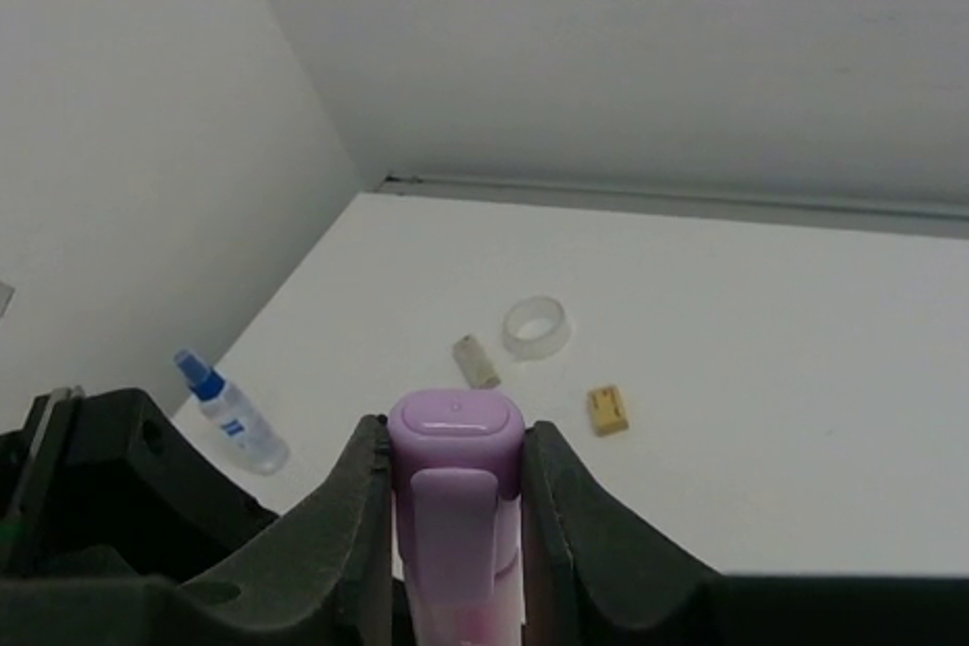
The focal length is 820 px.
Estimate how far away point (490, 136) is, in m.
0.85
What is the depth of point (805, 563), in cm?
45.4
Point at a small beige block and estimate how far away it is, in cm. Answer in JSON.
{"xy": [607, 411], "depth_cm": 56.1}
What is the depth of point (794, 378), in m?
0.54
